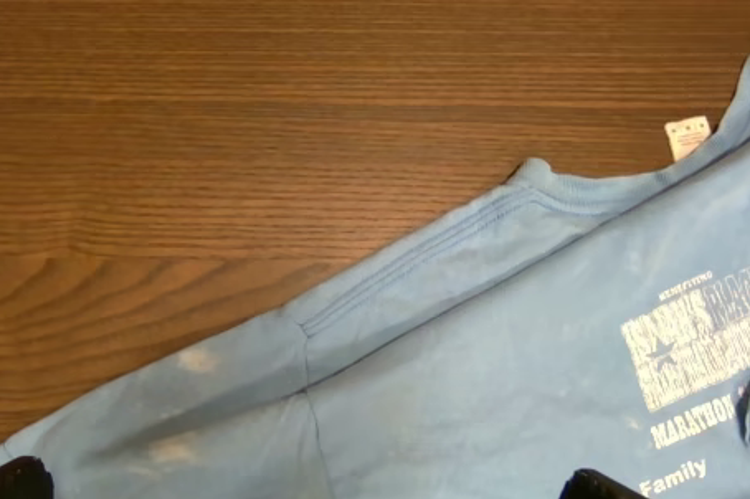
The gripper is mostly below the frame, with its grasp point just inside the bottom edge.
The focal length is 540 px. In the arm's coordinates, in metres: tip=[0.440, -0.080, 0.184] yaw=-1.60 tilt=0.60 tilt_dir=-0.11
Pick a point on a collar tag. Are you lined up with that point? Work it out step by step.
Collar tag: pixel (684, 141)
Where the gripper would land if it went straight down: (288, 412)
Gap right in the picture ~ 0.230 m
Gap up in the picture ~ 0.156 m
Picture right, in the arm's axes = (cos(yaw), sin(yaw)) = (cos(-1.60), sin(-1.60)) = (-0.029, -1.000)
Picture up, in the arm's axes = (-sin(yaw), cos(yaw)) = (1.000, -0.029)
Move = gap right * picture right + gap up * picture up = 0.230 * (-0.029, -1.000) + 0.156 * (1.000, -0.029) = (0.149, -0.235) m
New position = tip + move = (0.440, -0.080) + (0.149, -0.235) = (0.589, -0.315) m
Distance to move = sqrt(0.149**2 + (-0.235)**2) = 0.278 m
Lined up (within 0.02 m)? 0.278 >= 0.02, so no
